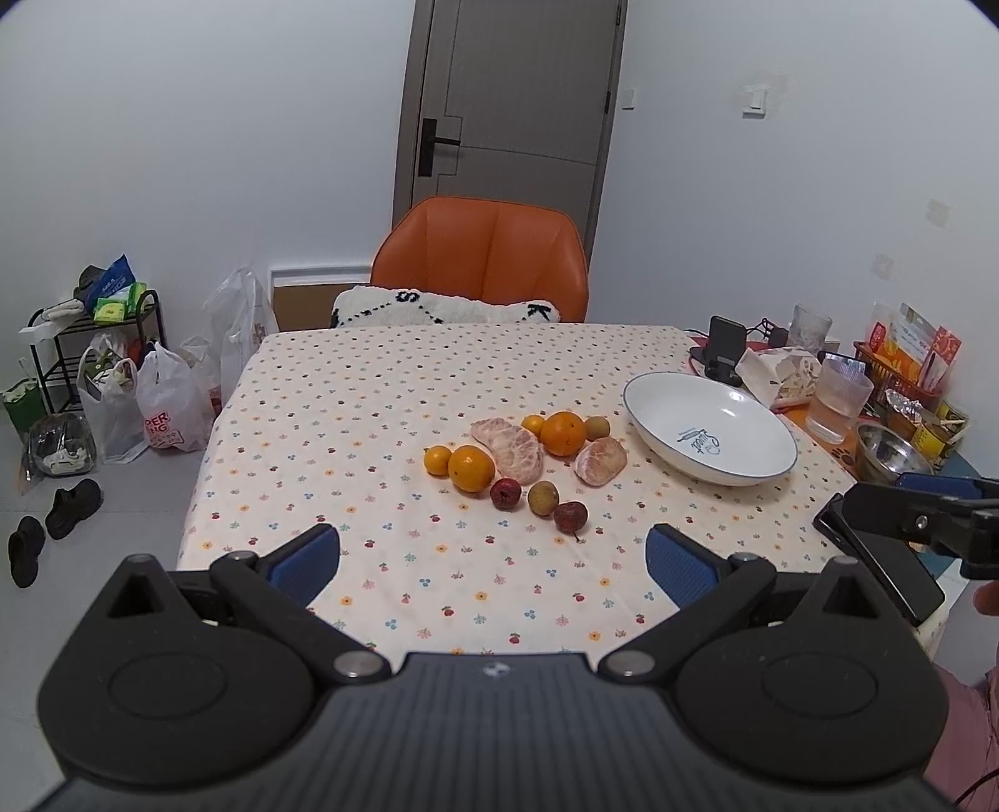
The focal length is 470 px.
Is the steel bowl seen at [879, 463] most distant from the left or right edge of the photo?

Left

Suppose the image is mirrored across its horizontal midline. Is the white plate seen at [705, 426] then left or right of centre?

Right

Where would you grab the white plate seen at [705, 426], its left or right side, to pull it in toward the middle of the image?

Left

